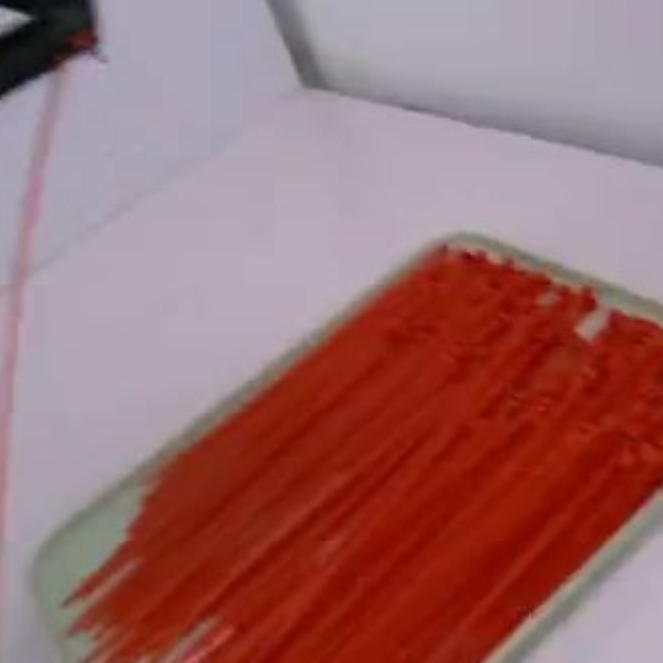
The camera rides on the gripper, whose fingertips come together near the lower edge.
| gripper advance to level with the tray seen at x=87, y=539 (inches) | 12.5 |
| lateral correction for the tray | left |
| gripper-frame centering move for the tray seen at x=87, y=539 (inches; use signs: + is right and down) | [-6.3, 9.5] |
